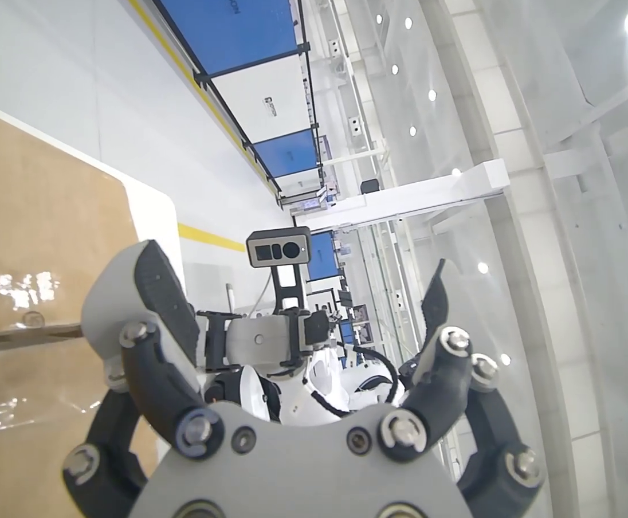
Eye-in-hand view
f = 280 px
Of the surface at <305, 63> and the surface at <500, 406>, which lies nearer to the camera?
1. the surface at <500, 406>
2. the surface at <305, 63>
1. the surface at <500, 406>

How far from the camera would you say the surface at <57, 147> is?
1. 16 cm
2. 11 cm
1. 16 cm

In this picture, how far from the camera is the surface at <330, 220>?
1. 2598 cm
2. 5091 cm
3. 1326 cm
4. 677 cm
4. 677 cm

